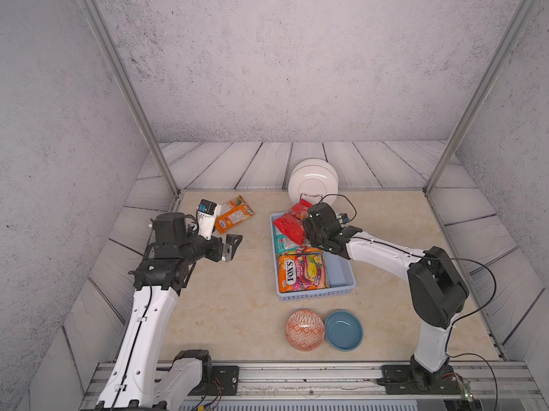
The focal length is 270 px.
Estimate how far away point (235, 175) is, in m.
1.210
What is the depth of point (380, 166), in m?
1.173
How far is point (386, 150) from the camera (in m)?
1.112
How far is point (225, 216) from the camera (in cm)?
111.5
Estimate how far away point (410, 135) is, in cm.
105.3
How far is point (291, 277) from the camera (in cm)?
88.2
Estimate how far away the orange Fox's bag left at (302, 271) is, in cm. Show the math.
True size ≈ 12.3 cm
Opposite edges: (301, 253), (304, 289)
Apparent size = √((304 - 301)² + (289 - 253)²) = 36 px
Distance = focal length · true size / apparent size = 270 · 12.3 / 36 = 92.2 cm
